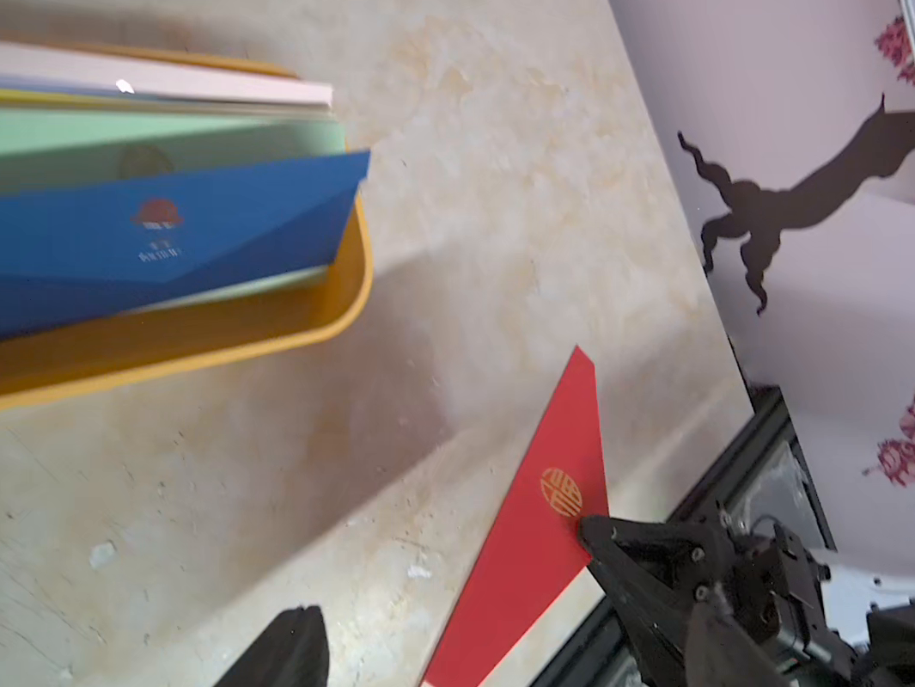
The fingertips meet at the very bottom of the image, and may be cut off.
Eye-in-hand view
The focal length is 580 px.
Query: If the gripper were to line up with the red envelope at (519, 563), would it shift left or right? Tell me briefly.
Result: Right, I think.
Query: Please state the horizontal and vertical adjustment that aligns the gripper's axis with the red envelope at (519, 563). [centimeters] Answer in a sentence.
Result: Move 1.2 centimetres right and 12.3 centimetres down.
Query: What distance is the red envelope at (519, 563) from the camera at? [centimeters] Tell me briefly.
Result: 26.1 centimetres, roughly.
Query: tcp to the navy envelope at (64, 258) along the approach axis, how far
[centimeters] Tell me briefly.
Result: Approximately 17.6 centimetres.
